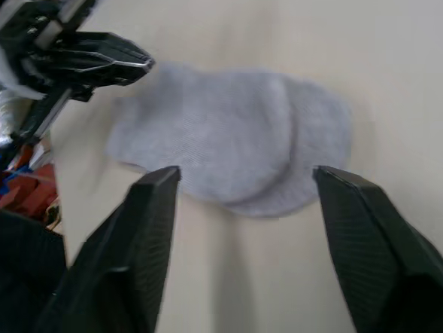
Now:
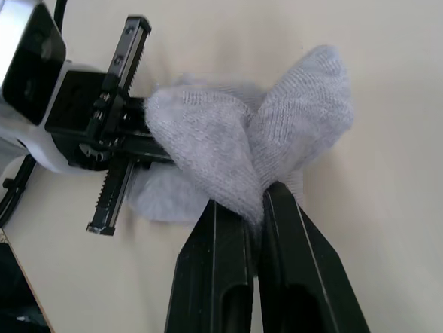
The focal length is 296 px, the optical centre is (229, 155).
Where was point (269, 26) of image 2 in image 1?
[330, 20]
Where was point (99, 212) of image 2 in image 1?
moved
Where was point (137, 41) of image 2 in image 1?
moved
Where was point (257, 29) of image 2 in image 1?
[317, 24]
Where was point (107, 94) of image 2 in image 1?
moved
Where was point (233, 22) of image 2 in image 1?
[293, 21]
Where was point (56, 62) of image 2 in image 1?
moved
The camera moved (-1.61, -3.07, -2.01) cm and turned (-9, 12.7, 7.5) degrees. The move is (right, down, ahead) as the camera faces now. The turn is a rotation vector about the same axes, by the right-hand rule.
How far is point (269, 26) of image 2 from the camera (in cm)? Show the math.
Match in image 1: (330, 20)
Lens distortion: small
With the camera's turn undone = (330, 20) rotated by (9, -12.7, -7.5) degrees = (245, -42)
Shift in y = -42 − 26 = -68 px
Pixels from centre = -42 − 155 = -197 px
Depth = (focal length × move down − pixels from centre × move ahead) / shift = (296 × (-3.07) − (-197) × (-2.01)) / (-68) = (-908.72 − 395.97) / (-68) = -1304.69 / (-68) = 19.2 cm
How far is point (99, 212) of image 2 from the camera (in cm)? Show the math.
Match in image 1: it moved, so can't triangulate
Depth ≈ 16.2 cm
